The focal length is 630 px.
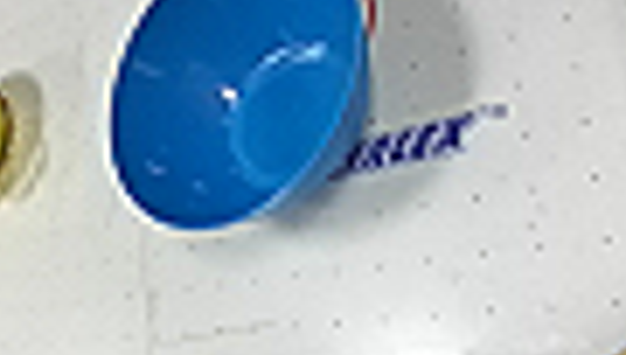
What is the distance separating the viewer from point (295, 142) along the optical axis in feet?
1.126

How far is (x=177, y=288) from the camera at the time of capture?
0.373m

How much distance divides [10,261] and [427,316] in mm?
342

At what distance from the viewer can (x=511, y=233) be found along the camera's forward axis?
10.51 inches

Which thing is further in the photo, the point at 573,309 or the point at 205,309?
the point at 205,309

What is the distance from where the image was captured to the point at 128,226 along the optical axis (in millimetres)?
413

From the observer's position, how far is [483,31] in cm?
29.8

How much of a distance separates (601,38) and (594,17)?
0.036ft

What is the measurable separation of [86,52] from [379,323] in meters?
0.335

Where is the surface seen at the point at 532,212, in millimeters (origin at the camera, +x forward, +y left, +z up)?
(264, -93, -15)

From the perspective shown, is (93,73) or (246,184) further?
(93,73)

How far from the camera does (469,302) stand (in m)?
0.270

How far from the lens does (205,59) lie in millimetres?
363

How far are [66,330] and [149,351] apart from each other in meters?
0.084

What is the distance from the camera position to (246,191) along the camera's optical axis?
34.5 centimetres

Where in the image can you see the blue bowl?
[239,73]

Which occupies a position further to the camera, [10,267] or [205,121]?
[10,267]

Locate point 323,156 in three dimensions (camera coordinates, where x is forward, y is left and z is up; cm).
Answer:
(26.6, -0.5, 0.9)

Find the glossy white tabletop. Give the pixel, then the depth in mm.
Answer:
(518, 267), 261 mm
